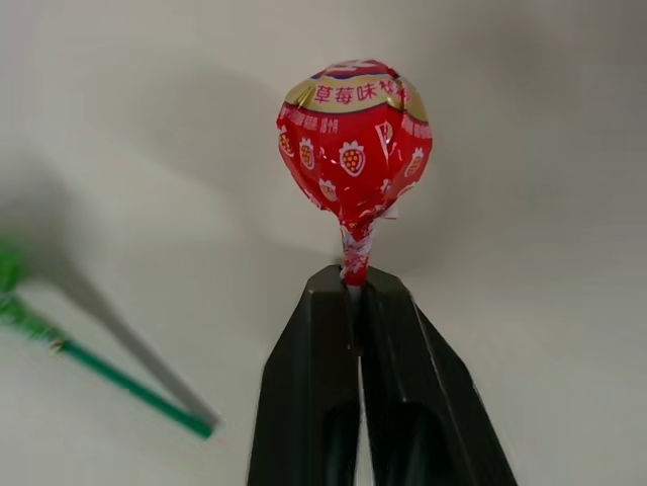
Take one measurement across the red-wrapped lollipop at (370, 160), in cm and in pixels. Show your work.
Actual size ≈ 2.7 cm
Edge pixels: (306, 195), (430, 130)
Apparent size = √((430 - 306)² + (195 - 130)²) = 140 px
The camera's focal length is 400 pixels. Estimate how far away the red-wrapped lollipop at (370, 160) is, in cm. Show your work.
Distance = focal length × actual size / apparent size = 400 × 2.7 / 140 = 7.7 cm
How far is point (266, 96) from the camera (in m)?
0.098
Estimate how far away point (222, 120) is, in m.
0.100
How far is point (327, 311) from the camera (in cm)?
7.2
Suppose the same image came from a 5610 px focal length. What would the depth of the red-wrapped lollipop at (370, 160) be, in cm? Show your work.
Distance = focal length × actual size / apparent size = 5610 × 2.7 / 140 = 108.2 cm
